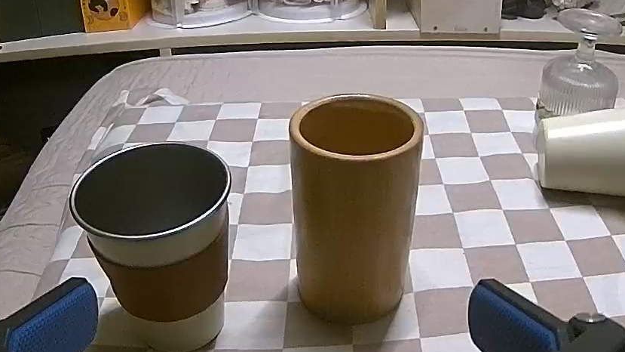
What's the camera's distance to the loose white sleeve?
Not in the image.
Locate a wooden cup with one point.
355,205
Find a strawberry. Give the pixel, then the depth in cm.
Not visible.
